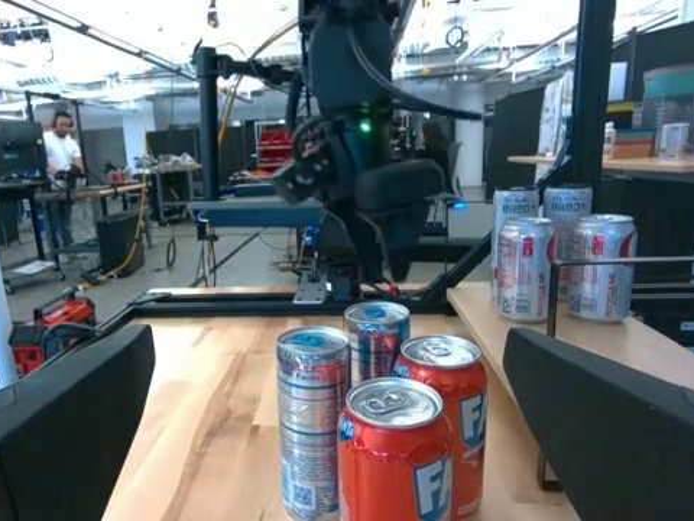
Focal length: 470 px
gripper tip distance to the red can near <395, 434> (cm) ... 15.6
the silver-topped can near <376, 320> offset left or right (cm) ... right by 5.7
estimated depth of the silver-topped can near <376, 320> (cm) ... 36.4
